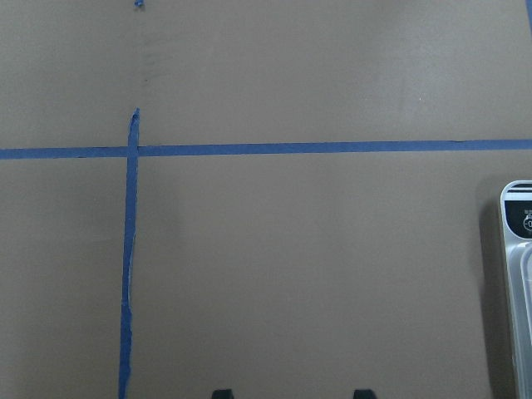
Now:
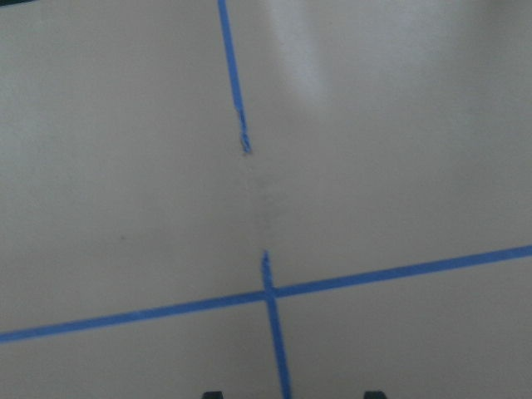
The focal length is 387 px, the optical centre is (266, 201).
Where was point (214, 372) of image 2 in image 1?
[58, 219]
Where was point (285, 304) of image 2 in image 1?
[147, 164]
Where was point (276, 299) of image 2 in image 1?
[138, 157]
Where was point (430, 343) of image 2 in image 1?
[283, 220]
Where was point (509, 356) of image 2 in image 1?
[356, 243]
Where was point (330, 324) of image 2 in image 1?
[188, 189]
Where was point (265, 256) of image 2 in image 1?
[136, 113]
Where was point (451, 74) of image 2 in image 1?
out of view
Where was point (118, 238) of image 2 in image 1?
out of view
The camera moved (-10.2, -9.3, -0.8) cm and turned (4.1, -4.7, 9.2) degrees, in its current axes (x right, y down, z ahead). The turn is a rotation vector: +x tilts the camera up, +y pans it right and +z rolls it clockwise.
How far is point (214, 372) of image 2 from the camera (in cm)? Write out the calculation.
Same point in image 1: (58, 219)
Lens distortion: small
Corrected for the turn = (58, 219) rotated by (-4.1, 4.7, -9.2) degrees = (103, 275)
Disparity in x = 103 − 214 = -111 px
Pixels from centre = 103 − 266 = -163 px
Depth = (focal length × move right − pixels from centre × move ahead) ÷ disparity = (387 × (-10.2) − (-163) × (-0.8)) ÷ (-111) = (-3947.4 − 130.4) ÷ (-111) = -4077.8 ÷ (-111) = 36.7 cm
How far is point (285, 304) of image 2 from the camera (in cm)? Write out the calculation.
Same point in image 1: (147, 164)
Lens distortion: small
Corrected for the turn = (147, 164) rotated by (-4.1, 4.7, -9.2) degrees = (179, 209)
Disparity in x = 179 − 285 = -106 px
Pixels from centre = 179 − 266 = -87 px
Depth = (focal length × move right − pixels from centre × move ahead) ÷ disparity = (387 × (-10.2) − (-87) × (-0.8)) ÷ (-106) = (-3947.4 − 69.6) ÷ (-106) = -4017 ÷ (-106) = 37.9 cm
